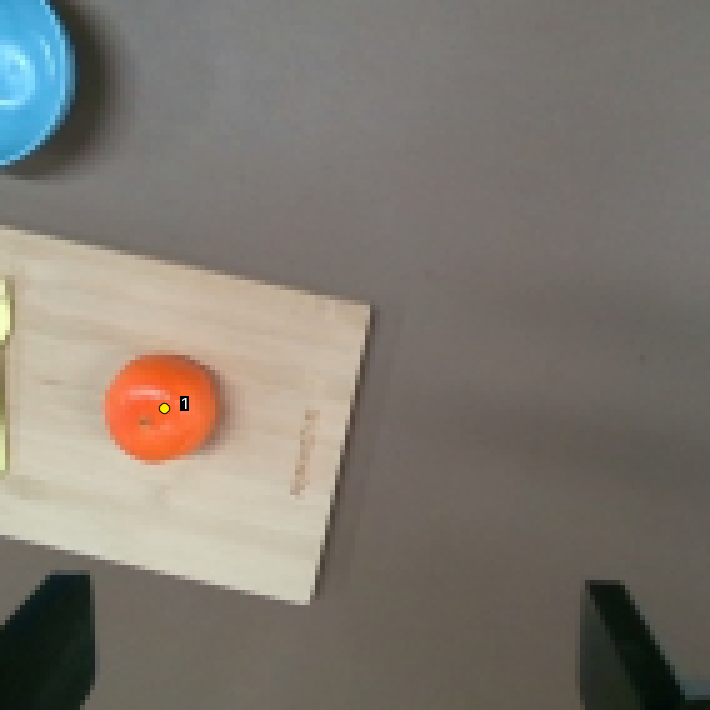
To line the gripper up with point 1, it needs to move fourteen centimetres to the left.
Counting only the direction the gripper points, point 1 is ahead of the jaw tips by thirty-nine centimetres.
